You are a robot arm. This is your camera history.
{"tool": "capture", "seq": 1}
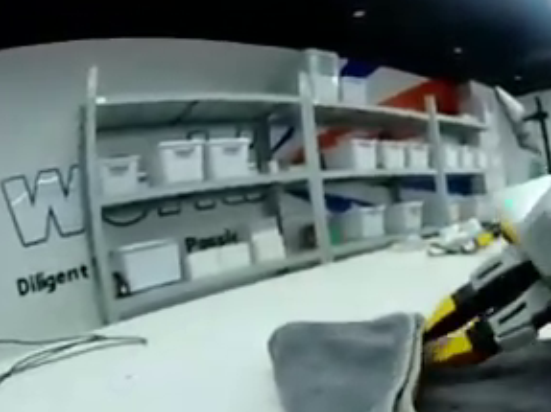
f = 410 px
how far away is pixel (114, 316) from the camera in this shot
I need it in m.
2.22 metres
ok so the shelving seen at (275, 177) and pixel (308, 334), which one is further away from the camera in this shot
the shelving seen at (275, 177)
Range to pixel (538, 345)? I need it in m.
0.31 metres
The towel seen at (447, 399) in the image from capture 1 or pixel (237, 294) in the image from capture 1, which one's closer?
the towel seen at (447, 399) in the image from capture 1
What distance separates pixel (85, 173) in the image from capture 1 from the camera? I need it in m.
2.84 metres
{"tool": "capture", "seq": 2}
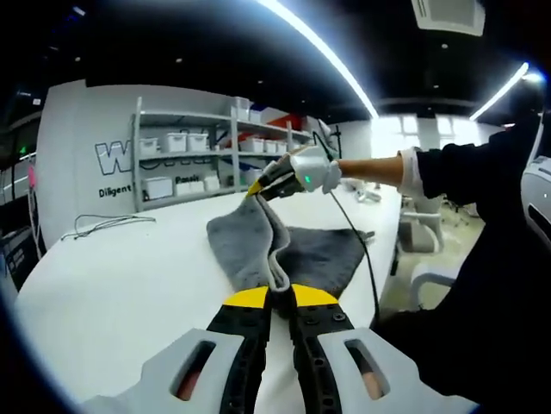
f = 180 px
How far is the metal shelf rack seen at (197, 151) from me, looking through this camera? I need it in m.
2.31 metres
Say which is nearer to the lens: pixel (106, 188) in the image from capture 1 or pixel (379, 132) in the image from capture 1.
pixel (106, 188) in the image from capture 1
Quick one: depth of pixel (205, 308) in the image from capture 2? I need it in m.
0.19 metres
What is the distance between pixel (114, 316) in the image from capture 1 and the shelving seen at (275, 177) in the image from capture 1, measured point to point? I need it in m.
1.41 metres
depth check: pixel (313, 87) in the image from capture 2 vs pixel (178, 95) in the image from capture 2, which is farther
pixel (313, 87) in the image from capture 2
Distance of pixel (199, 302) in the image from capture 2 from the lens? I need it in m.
0.20 metres
